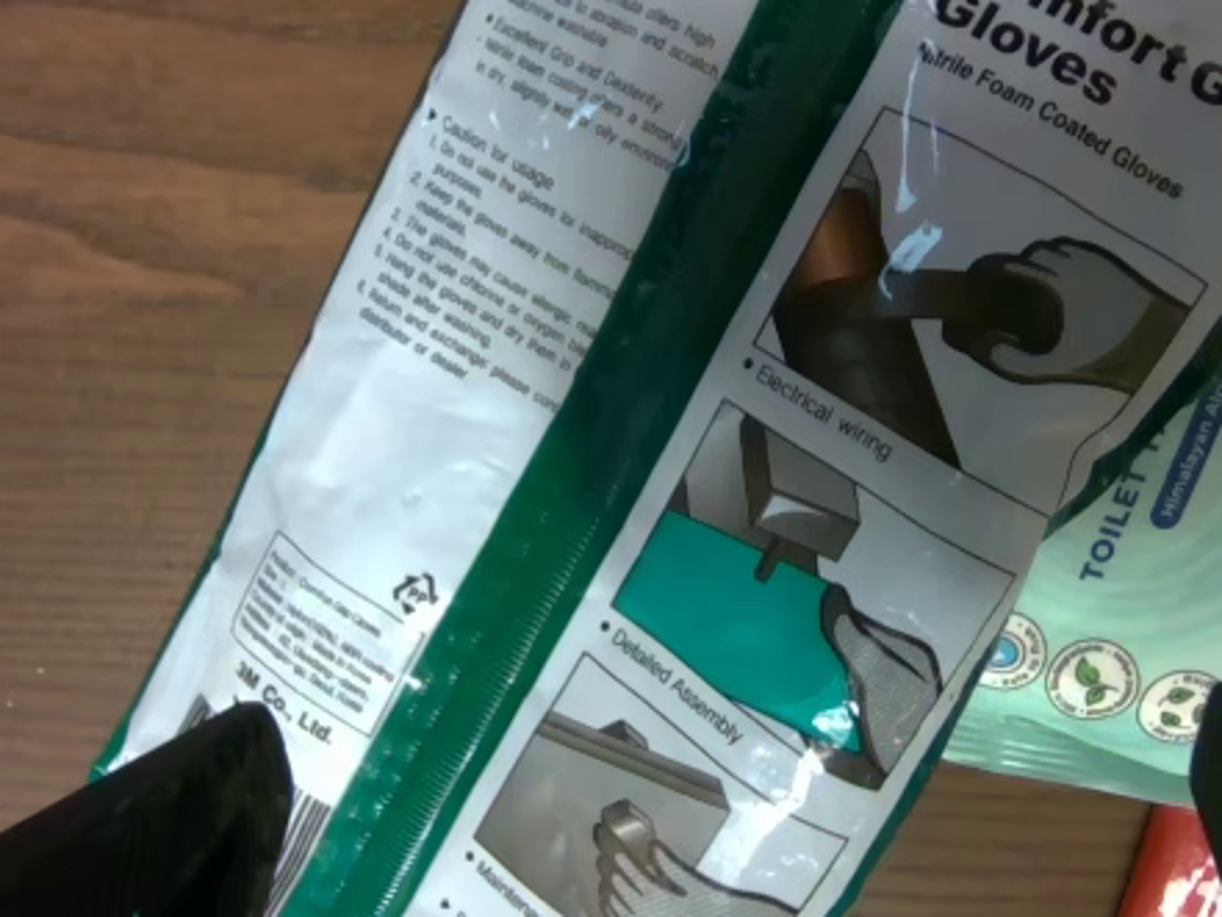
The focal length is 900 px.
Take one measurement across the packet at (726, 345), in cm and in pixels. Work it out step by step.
True span ≈ 12.4 cm
Edge pixels: (409, 130), (1032, 553)
Apparent span = √((1032 − 409)² + (553 − 130)²) = 753 px
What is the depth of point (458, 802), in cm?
15.2
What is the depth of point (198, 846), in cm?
8.1
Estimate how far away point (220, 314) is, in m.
0.171
